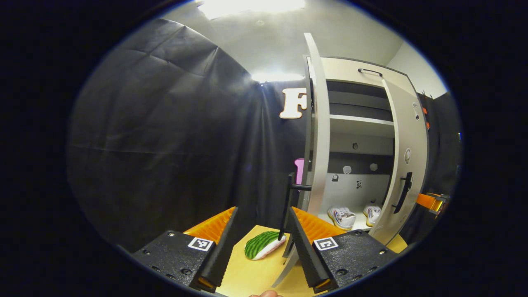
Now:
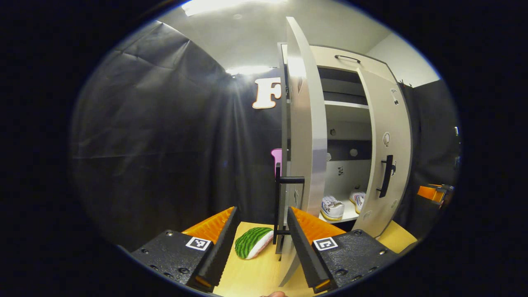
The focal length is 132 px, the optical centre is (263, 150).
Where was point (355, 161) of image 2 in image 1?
[374, 175]
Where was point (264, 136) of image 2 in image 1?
[289, 146]
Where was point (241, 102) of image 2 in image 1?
[269, 111]
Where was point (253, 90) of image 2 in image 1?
[281, 100]
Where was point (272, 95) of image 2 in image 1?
[299, 105]
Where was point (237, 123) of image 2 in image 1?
[264, 130]
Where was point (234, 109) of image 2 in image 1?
[261, 117]
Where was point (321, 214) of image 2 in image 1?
[333, 225]
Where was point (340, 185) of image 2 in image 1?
[357, 198]
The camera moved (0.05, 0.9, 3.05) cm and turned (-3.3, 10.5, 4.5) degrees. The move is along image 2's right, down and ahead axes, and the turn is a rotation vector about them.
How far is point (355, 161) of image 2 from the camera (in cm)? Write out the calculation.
Same point in image 1: (374, 175)
Lens distortion: too large to triangulate
Depth ≈ 58.5 cm
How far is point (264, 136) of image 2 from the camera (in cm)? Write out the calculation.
Same point in image 1: (289, 146)
Lens distortion: small
With the camera's turn undone = (289, 146) rotated by (3.3, -10.5, -4.5) degrees = (264, 137)
Parallax in y = 137 - 136 = 1 px, too small to triangulate
Depth ≈ 89.5 cm
